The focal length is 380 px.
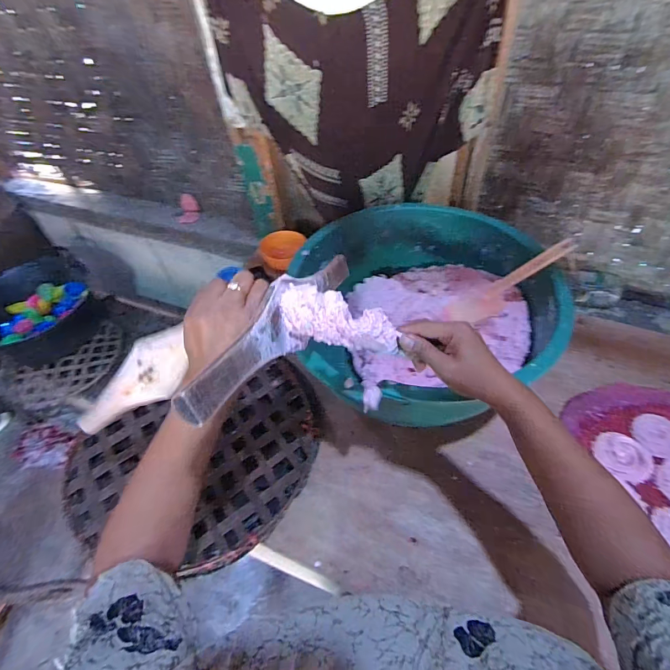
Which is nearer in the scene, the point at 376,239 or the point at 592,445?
the point at 592,445

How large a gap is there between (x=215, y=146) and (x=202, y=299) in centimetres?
97.0

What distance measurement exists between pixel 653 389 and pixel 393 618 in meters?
0.64

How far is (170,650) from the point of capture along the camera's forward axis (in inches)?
10.12

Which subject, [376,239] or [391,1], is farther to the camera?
[376,239]

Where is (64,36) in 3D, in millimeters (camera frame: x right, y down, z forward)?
(-750, -828, 1048)

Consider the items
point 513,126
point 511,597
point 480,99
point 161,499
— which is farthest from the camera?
point 513,126

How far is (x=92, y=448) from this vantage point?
0.62 meters

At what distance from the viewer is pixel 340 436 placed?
64.6 centimetres

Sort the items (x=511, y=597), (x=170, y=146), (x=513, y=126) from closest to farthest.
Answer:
(x=511, y=597)
(x=513, y=126)
(x=170, y=146)

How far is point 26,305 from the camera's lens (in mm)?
1344

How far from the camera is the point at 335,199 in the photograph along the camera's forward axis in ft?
2.84

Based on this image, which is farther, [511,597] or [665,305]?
[665,305]

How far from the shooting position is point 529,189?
0.82 metres

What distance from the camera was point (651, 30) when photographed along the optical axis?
0.57 meters

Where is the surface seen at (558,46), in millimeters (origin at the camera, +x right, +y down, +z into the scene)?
(371, -480, 627)

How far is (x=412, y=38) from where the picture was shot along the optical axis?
595 mm

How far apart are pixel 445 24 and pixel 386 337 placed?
50.7 centimetres

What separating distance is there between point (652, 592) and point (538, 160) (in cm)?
74.7

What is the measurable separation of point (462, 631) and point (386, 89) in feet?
2.49

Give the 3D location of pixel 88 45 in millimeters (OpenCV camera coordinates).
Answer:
(-678, -798, 1039)

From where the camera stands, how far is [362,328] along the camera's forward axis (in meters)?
0.38

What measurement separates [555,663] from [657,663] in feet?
0.21
